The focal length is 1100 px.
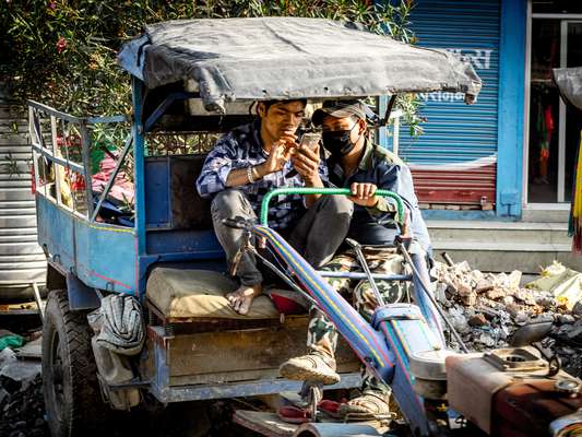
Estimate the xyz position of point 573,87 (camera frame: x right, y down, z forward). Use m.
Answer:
(2.40, -1.11, 9.32)

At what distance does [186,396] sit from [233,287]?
22.6 inches

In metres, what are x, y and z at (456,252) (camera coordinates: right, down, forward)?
(1.71, 0.36, 11.36)

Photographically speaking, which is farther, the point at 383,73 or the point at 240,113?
the point at 240,113

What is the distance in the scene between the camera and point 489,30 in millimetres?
12144

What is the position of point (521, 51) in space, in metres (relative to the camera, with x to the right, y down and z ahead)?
(2.54, -1.84, 12.13)

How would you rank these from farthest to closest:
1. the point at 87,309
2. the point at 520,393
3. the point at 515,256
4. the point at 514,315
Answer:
the point at 515,256 → the point at 514,315 → the point at 87,309 → the point at 520,393

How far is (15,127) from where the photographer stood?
9.19m

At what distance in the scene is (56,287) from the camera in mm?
7453

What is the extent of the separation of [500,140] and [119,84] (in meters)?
5.34

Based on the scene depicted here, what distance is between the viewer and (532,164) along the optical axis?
41.2 feet

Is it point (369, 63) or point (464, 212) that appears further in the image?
point (464, 212)

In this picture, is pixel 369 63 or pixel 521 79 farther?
pixel 521 79

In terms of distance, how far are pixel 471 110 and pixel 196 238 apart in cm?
698

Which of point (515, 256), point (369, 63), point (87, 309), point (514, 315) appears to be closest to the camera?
point (369, 63)

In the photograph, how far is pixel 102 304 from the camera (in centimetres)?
574

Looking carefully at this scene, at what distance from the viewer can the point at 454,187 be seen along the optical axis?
12.3 m

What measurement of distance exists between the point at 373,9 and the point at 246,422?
4618 mm

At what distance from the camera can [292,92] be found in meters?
5.05

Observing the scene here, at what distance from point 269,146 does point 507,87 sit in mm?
6914

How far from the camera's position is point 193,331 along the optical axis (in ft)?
17.3

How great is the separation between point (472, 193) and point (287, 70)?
24.5 feet

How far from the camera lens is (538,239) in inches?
460
